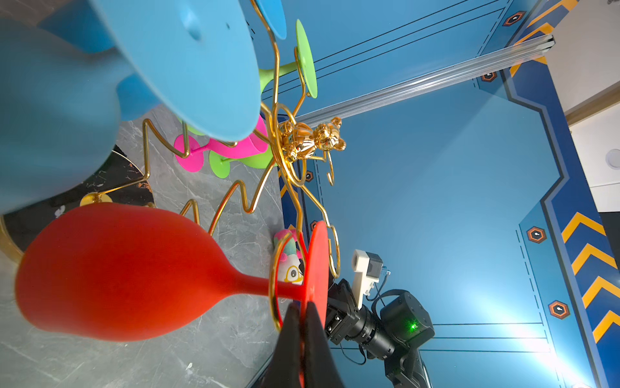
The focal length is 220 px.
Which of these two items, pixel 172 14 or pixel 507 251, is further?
pixel 507 251

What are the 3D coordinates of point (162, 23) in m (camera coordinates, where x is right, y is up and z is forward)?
(-0.038, 0.043, 0.059)

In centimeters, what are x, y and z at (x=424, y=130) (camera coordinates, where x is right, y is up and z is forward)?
(43.7, 20.4, 78.4)

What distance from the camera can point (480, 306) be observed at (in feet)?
2.212

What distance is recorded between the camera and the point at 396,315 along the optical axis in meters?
0.379

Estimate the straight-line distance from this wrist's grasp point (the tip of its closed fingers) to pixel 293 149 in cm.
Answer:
11.4

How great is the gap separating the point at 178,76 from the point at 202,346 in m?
0.489

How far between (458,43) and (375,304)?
730 mm

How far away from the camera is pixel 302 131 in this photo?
0.179 metres

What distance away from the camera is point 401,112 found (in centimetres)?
81.8

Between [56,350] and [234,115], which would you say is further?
[56,350]

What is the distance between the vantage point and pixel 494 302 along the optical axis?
664mm

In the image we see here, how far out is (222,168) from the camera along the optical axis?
0.549 m

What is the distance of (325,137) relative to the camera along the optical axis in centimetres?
17.3

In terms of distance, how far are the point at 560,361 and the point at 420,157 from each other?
0.650 m

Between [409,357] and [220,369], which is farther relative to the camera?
[220,369]

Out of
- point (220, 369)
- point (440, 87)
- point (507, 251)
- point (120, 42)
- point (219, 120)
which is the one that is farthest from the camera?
point (440, 87)

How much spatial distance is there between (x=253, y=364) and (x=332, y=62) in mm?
794

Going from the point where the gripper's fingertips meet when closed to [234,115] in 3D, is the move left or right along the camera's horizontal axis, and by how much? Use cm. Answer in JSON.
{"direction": "left", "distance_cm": 2.7}

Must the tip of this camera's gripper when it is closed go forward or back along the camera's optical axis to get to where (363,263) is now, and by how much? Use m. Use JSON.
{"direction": "forward", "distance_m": 0.283}

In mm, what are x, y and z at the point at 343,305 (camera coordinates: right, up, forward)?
(64, -172, 349)

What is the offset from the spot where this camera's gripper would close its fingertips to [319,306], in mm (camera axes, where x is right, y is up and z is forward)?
(8, -6, 19)

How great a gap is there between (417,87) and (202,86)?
0.895 m

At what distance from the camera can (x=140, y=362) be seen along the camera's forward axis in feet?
1.012

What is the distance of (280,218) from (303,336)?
0.750 m

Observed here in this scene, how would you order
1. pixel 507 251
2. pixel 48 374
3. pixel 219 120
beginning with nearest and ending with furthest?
pixel 219 120 → pixel 48 374 → pixel 507 251

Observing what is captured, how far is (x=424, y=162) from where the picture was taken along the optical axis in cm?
77.3
